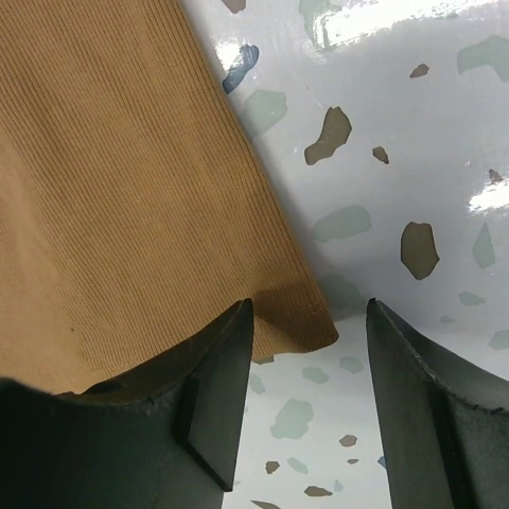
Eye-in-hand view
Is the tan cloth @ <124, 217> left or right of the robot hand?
Left
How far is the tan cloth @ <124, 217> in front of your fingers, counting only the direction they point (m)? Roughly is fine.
0.03 m
